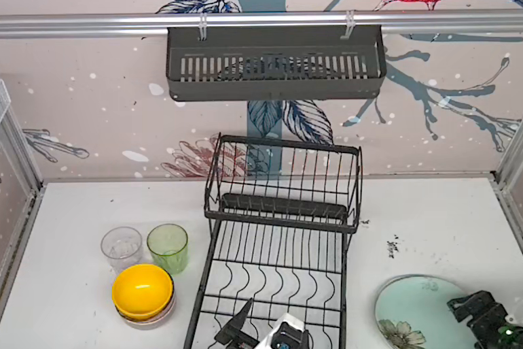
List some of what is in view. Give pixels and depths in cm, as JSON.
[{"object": "lilac ceramic bowl", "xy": [163, 315], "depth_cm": 91.4}, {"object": "clear glass tumbler", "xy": [121, 246], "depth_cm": 106.8}, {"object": "green glass tumbler", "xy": [168, 244], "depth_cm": 105.8}]
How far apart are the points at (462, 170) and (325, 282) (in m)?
0.54
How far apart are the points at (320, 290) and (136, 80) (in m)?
0.59
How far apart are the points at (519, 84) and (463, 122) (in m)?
0.14
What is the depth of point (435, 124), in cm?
116.4
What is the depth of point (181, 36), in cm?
93.5
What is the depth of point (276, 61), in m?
1.07
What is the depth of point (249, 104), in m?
1.13
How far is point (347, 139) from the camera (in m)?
1.20
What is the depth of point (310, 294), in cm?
99.4
